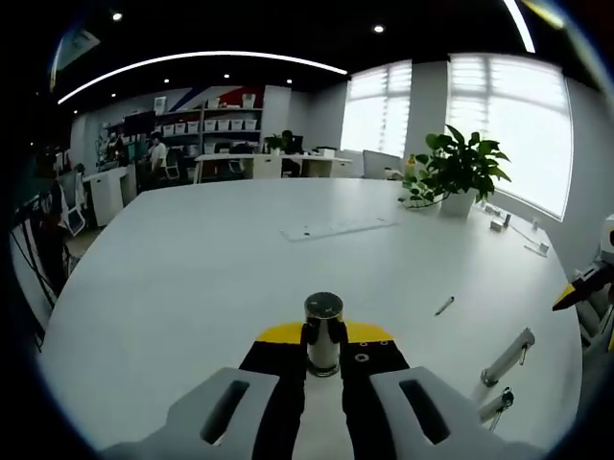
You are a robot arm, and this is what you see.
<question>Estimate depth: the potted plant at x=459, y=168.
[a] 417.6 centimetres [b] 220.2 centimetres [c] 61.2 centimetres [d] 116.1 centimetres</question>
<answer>[c]</answer>
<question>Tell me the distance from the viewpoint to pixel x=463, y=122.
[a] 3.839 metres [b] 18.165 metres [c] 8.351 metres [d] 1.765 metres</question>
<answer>[d]</answer>
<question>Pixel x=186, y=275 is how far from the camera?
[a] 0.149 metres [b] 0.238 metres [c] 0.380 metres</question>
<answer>[b]</answer>
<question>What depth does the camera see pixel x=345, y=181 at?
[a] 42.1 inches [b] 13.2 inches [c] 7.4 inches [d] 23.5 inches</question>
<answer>[a]</answer>
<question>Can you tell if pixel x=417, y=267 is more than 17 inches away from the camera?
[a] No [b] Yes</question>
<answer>[a]</answer>
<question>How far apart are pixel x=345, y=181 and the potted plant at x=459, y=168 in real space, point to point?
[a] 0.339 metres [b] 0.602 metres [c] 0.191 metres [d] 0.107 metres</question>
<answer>[b]</answer>
